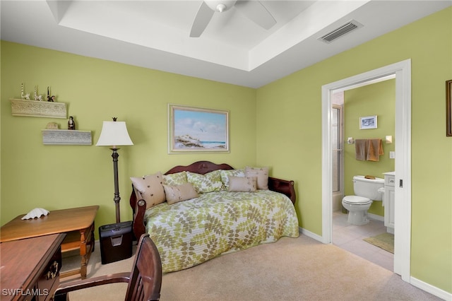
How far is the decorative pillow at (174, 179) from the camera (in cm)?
295.9
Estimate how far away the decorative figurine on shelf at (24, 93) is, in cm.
230.1
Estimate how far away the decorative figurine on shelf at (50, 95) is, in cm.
243.2
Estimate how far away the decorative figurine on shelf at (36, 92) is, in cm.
235.9
